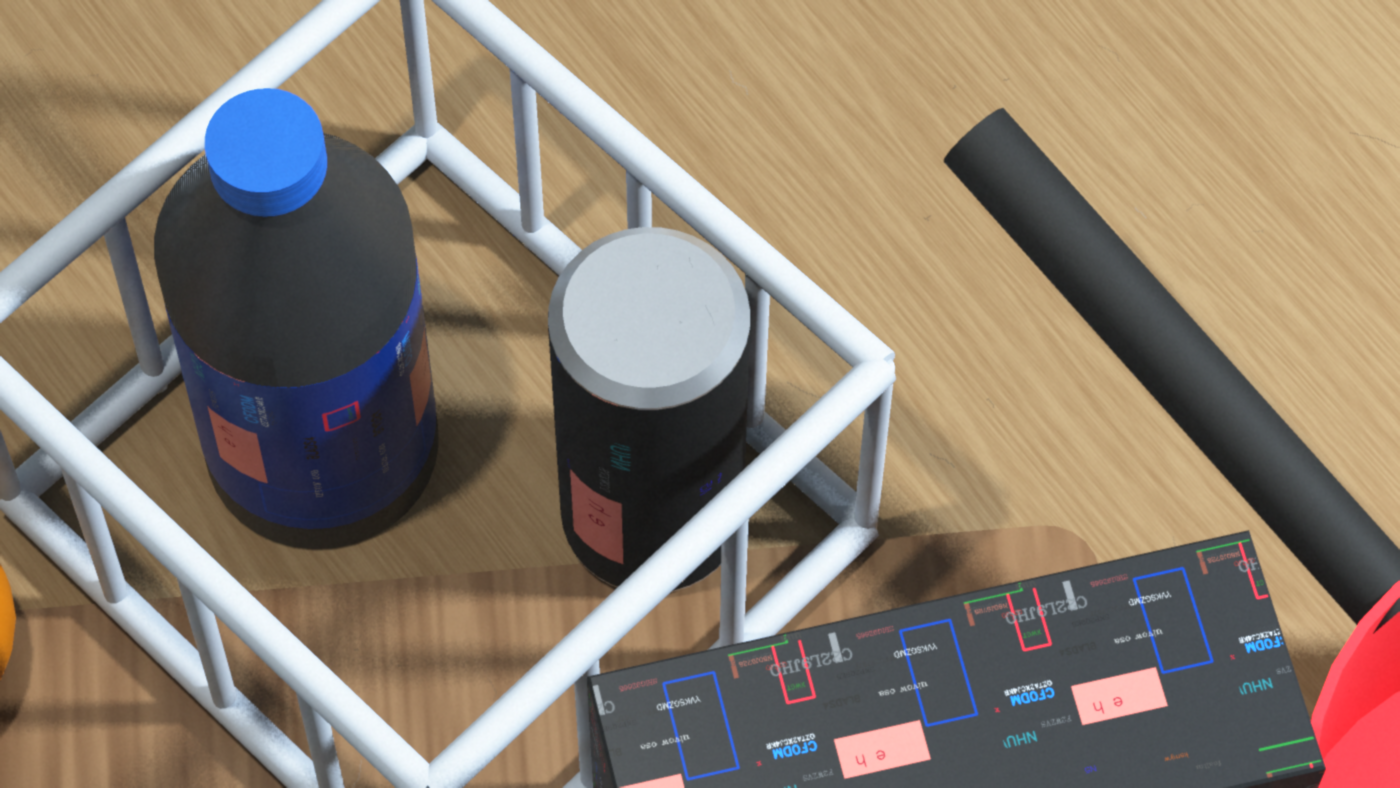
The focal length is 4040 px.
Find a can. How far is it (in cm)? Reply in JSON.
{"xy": [646, 393], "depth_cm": 104.6}
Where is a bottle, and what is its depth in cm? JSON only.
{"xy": [299, 325], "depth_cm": 105.1}
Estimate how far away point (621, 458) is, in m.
1.078
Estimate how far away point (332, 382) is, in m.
1.075
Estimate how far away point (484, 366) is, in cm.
119.8
